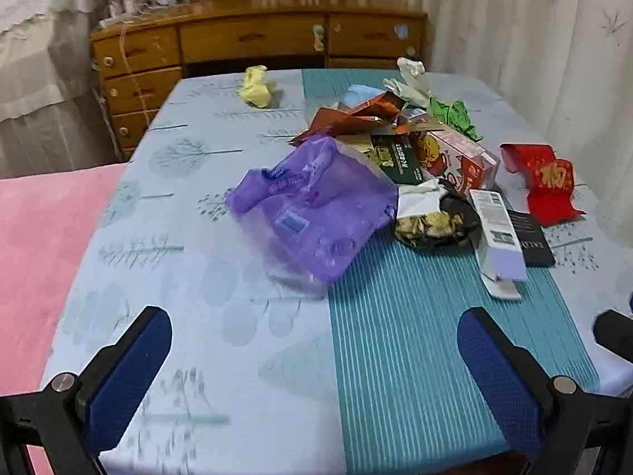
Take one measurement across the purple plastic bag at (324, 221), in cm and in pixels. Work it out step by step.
Actual size ≈ 10.3 cm
Edges: (268, 168), (358, 253)
Size in the image = √((358 − 268)² + (253 − 168)²) = 124 px
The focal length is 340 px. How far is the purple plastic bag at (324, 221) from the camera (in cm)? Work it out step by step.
Depth = focal length × actual size ÷ size in the image = 340 × 10.3 ÷ 124 = 28.2 cm
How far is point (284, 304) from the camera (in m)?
0.267
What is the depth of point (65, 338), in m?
0.226
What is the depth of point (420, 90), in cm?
51.5
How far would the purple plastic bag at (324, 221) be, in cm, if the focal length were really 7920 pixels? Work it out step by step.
Depth = focal length × actual size ÷ size in the image = 7920 × 10.3 ÷ 124 = 657.9 cm
